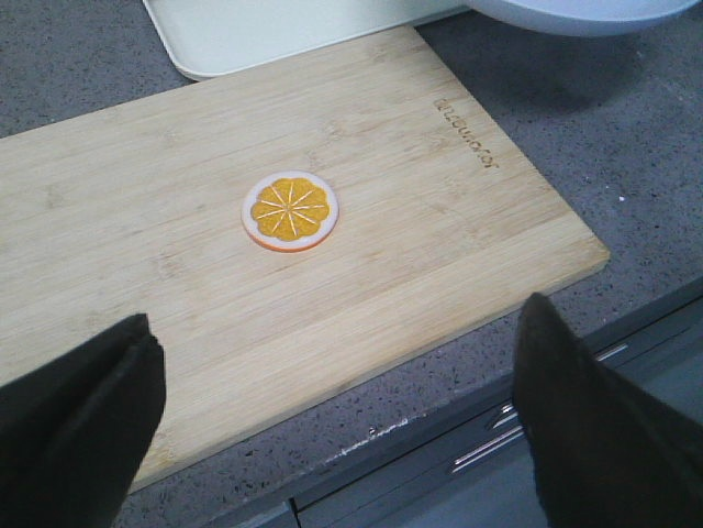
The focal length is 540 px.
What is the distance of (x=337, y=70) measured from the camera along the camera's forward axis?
15.52 inches

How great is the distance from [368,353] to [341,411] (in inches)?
1.25

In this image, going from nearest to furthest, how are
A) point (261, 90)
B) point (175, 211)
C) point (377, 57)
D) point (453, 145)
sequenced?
point (175, 211), point (453, 145), point (261, 90), point (377, 57)

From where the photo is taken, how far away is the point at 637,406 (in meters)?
0.076

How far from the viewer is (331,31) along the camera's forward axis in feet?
1.434

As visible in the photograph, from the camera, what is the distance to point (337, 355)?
27.3 cm

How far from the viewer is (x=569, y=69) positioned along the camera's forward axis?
1.368ft

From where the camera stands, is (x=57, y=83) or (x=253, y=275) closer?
(x=253, y=275)

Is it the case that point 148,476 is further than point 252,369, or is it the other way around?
point 252,369

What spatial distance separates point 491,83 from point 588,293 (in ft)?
0.596

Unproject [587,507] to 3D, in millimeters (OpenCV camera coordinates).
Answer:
(35, 40, 82)

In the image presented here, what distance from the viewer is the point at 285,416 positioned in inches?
10.33

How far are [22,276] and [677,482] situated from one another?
313 millimetres

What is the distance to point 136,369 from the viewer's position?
9.0 centimetres

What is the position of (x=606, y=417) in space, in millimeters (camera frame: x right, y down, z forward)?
(37, 26, 79)

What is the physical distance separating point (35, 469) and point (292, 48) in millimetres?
399

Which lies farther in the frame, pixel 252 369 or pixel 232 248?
pixel 232 248

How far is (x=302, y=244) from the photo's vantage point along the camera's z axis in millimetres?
305

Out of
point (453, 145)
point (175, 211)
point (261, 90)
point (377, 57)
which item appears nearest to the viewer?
point (175, 211)

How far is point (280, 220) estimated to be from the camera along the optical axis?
12.34 inches

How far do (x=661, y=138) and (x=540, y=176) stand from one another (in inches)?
4.06

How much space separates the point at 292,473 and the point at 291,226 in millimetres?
131

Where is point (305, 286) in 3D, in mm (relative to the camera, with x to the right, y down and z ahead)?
(-25, 26, 294)
